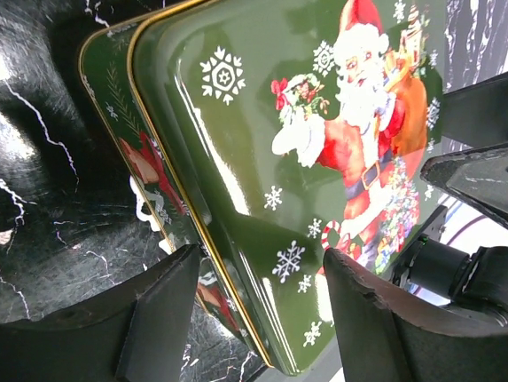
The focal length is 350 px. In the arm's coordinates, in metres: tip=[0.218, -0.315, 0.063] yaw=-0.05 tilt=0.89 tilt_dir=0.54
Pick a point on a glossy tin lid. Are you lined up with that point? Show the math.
Glossy tin lid: pixel (292, 109)
Spot straight below the gripper: (261, 257)
Error right in the picture: about 0.001 m
Error up in the picture: about 0.063 m
Picture right, in the arm's axes = (cos(yaw), sin(yaw)) = (cos(-0.05), sin(-0.05)) = (0.999, -0.050)
Picture up, in the arm's axes = (-sin(yaw), cos(yaw)) = (0.050, 0.999)
Move = error right * picture right + error up * picture up = 0.001 * (0.999, -0.050) + 0.063 * (0.050, 0.999) = (0.004, 0.063) m
New position = tip + move = (0.218, -0.315) + (0.004, 0.063) = (0.222, -0.252) m
Length of the move = sqrt(0.004^2 + 0.063^2) = 0.063 m
Lined up (within 0.02 m)? 0.063 >= 0.02, so no
